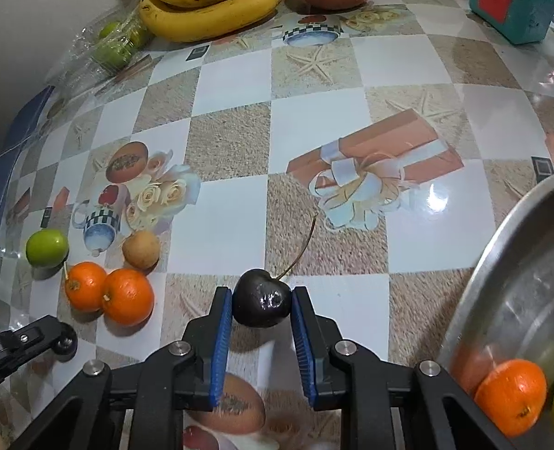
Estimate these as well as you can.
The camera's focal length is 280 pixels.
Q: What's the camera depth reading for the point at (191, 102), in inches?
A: Roughly 8.4 inches from the viewpoint.
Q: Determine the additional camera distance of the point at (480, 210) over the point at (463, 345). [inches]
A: Around 1.4 inches deeper.
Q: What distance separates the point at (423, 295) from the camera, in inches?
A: Approximately 5.0 inches.
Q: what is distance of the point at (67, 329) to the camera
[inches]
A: It's about 6.7 inches away.
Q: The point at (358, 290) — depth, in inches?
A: 5.4 inches or so.
